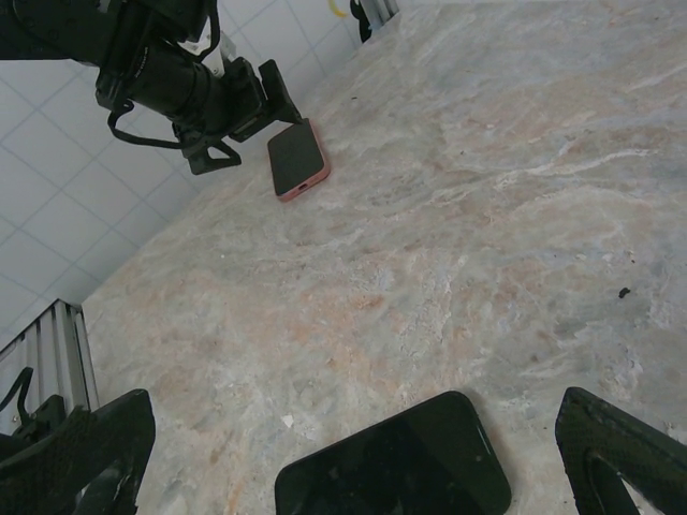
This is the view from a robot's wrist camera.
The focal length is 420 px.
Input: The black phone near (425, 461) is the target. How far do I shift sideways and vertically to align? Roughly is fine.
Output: Right by 4cm, down by 15cm.
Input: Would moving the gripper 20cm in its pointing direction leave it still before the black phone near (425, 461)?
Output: No.
